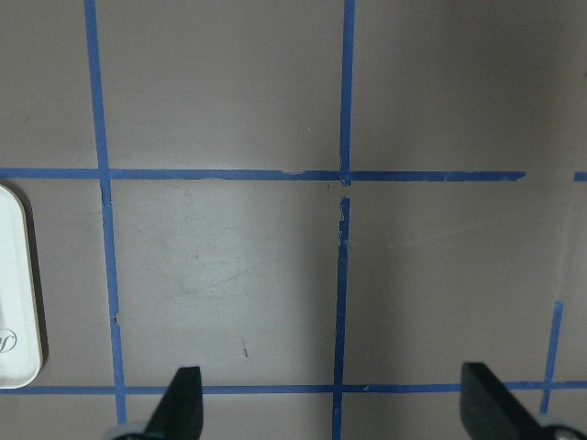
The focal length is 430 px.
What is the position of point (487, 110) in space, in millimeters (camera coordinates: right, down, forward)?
(190, -111, 422)

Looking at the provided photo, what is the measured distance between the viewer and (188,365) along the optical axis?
46.6 centimetres

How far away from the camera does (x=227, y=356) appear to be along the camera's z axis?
0.47 metres

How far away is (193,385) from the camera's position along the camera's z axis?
5.25 inches

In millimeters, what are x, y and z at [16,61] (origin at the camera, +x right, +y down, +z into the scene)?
(-263, -151, 399)

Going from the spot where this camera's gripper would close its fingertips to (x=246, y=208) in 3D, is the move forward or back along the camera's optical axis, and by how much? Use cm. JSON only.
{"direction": "forward", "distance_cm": 27.4}

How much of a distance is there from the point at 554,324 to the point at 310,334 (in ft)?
0.89

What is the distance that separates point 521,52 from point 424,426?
0.41 metres

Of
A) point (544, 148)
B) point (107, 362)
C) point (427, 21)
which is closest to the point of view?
point (427, 21)

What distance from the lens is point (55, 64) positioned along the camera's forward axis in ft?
1.31

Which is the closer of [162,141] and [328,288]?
[162,141]

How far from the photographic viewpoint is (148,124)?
41.5 cm

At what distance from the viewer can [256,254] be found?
0.44 meters

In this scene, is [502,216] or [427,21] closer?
[427,21]

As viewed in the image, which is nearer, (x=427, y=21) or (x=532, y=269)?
(x=427, y=21)

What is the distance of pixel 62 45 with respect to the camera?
1.305 ft

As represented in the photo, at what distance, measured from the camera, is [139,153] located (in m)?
0.42

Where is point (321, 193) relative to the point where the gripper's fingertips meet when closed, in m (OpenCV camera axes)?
(0.014, -0.086, 0.273)

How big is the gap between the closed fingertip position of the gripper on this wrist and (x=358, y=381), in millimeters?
344

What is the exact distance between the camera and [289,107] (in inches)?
16.38

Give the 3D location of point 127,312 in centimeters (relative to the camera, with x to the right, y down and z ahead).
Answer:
(-18.0, 9.6, 45.2)

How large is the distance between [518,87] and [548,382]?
331 millimetres

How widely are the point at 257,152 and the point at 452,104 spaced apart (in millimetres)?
199

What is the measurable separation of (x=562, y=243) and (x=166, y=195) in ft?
1.37

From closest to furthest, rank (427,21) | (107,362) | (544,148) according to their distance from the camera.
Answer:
(427,21), (544,148), (107,362)

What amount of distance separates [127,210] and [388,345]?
31.3 cm

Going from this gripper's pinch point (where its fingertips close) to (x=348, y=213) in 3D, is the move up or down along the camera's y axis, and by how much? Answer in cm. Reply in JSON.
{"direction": "up", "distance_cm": 6.6}
